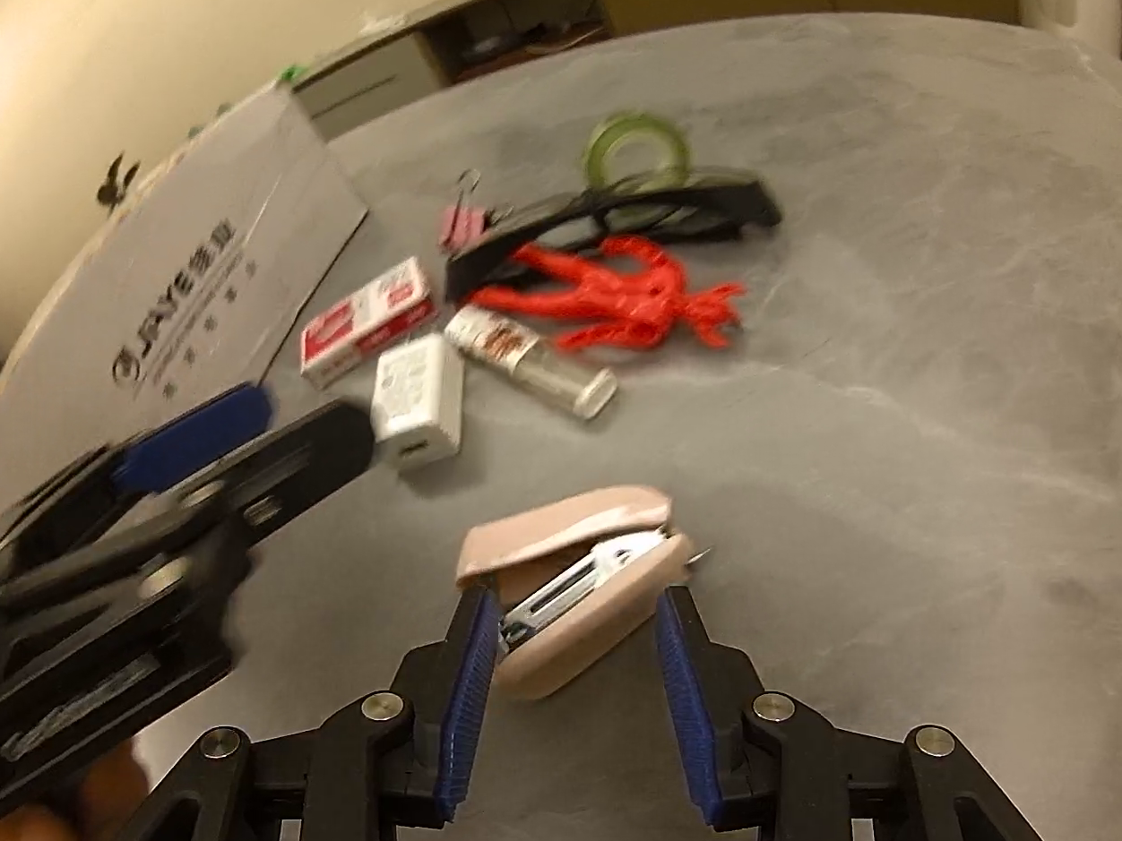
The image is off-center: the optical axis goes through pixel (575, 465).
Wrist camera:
Question: Express the location of the green tape roll relative to the camera as a 3D vector in cm, with the axes being x right, y down, z forward.
Answer: (2.8, -13.8, 21.5)

